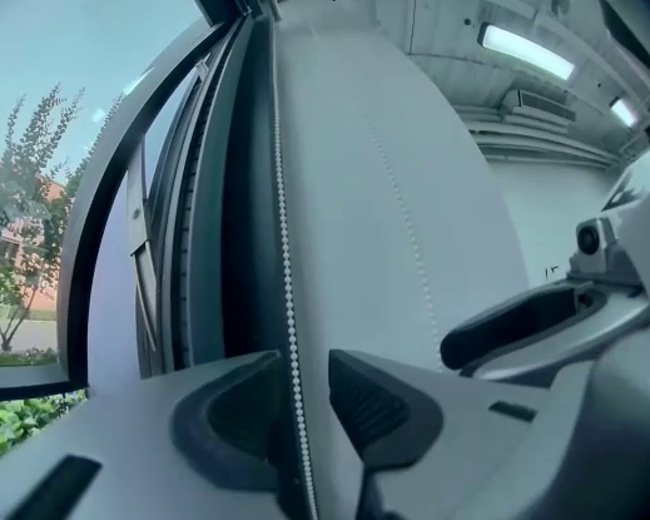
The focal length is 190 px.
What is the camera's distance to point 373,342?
0.15 metres

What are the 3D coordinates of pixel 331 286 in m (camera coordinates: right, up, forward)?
(0.006, -0.023, 0.164)

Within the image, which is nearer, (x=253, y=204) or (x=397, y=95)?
(x=253, y=204)

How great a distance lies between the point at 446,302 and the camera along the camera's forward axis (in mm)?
149

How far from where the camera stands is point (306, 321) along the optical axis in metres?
0.16

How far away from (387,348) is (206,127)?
23.7 cm

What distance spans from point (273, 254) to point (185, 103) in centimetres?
31.8

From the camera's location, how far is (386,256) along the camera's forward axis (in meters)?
0.16

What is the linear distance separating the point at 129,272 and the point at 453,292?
330 millimetres

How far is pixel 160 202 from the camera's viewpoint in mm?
158

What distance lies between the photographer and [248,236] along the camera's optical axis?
0.14 metres

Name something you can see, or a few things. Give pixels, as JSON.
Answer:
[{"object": "chain", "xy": [281, 196]}]

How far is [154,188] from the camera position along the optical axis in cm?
16.7

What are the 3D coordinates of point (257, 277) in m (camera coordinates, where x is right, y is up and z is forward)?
(-0.050, -0.013, 0.133)

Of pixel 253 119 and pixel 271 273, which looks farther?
pixel 253 119

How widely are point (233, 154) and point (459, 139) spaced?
0.809 feet

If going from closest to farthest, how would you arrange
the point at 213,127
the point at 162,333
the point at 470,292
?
the point at 162,333 < the point at 213,127 < the point at 470,292

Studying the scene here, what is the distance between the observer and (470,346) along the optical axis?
0.310ft
